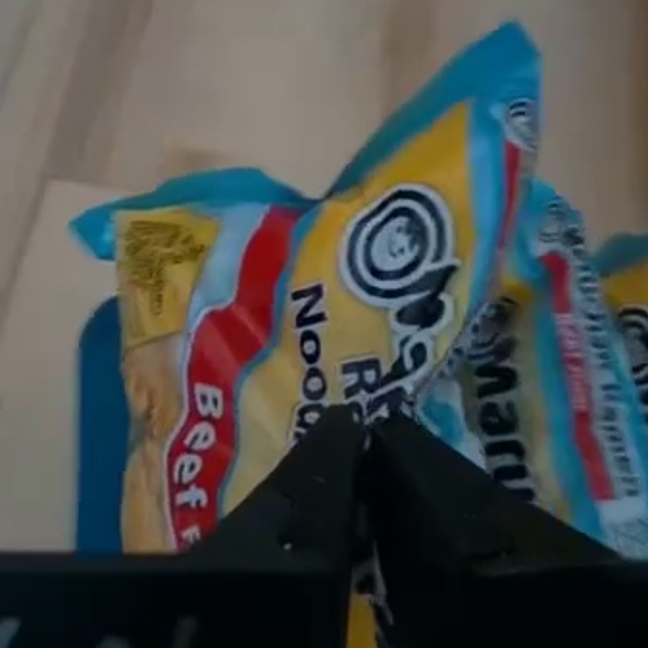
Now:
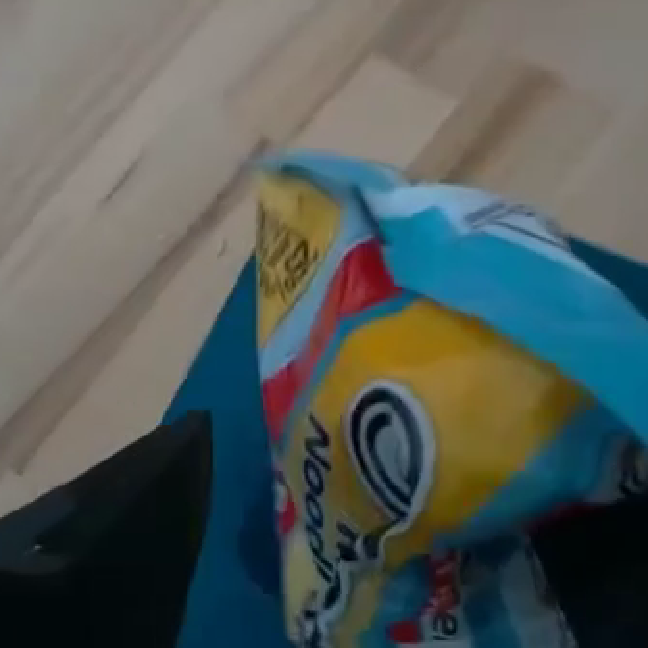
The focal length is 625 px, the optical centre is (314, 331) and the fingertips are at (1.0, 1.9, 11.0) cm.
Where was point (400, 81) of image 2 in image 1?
[89, 193]
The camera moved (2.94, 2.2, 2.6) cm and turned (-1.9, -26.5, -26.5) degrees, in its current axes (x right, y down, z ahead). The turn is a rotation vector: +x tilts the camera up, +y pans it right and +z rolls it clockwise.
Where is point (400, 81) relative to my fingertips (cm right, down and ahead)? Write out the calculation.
Same point in image 1: (89, 193)
Lens distortion: small
With the camera's turn undone = (89, 193) rotated by (1.9, 26.5, 26.5) degrees = (464, 157)
Shift in y = 157 - 81 = 76 px
Pixels from centre = 157 - 331 = -174 px
Depth = (focal length * move down - pixels from centre * move ahead) / shift = (625 * 2.2 - (-174) * 2.6) / 76 = (1375 - (-452.4)) / 76 = 1827.4 / 76 = 24.0 cm
Right of the camera = (x - centre x) * depth / focal length = (400 - 314) * 24.0 / 625 = 3.3 cm
Down from the camera = (y - centre y) * depth / focal length = (81 - 331) * 24.0 / 625 = -9.6 cm
From the fingertips = (right, down, depth) - fingertips = (3.3, -9.6, 24.0) - (1.0, 1.9, 11.0) = (2.3, -11.5, 13.0) cm
Is that point where the fingertips would close? no
